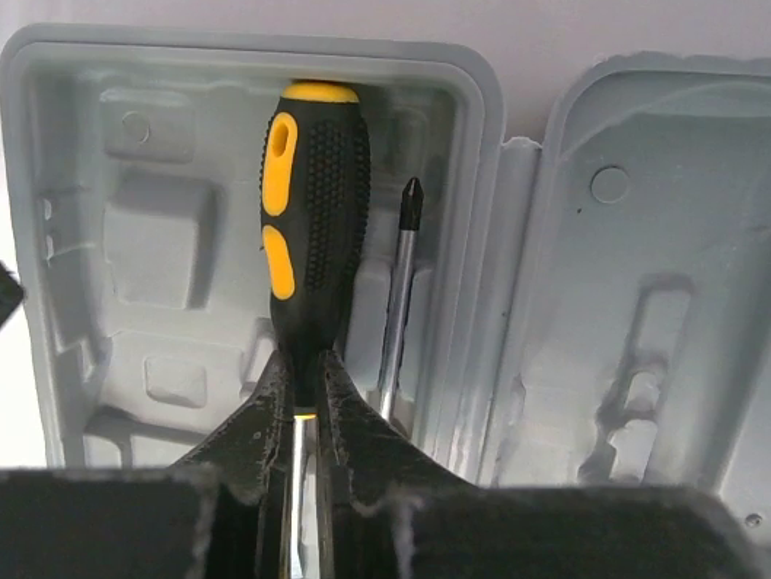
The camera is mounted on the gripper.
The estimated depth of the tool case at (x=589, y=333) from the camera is 128 mm.
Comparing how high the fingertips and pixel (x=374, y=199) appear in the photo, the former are lower.
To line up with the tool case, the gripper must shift right.
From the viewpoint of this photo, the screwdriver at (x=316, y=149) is 114 mm away.
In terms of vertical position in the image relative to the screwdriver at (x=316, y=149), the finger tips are further down.
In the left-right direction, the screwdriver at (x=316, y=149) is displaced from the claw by 3 mm right.
